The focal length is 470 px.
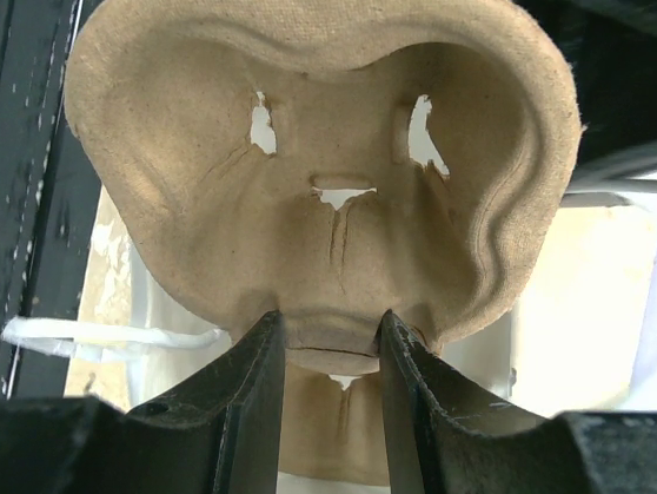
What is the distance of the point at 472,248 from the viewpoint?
11.6 cm

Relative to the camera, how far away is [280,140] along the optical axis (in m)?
0.140

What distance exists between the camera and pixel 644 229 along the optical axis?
63.5cm

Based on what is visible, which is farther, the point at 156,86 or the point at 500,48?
the point at 156,86

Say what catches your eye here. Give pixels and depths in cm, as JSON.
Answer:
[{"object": "moulded pulp cup carrier", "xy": [317, 153], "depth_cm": 14.3}]

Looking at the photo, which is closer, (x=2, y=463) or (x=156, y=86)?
(x=2, y=463)

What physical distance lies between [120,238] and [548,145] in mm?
377

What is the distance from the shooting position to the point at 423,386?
0.082 meters

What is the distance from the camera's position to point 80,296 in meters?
0.388

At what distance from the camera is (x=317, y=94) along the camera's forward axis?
0.129m

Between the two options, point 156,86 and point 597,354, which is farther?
point 597,354

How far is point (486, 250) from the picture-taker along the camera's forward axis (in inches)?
4.53

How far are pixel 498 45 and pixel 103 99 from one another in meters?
0.076

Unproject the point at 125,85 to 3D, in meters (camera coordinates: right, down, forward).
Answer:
(-0.041, -0.033, 0.096)

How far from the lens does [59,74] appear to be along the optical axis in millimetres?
374

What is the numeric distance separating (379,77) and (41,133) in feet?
1.138

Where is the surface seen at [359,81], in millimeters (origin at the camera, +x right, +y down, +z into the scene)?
(8, -44, 125)

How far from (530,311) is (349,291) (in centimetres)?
49.1
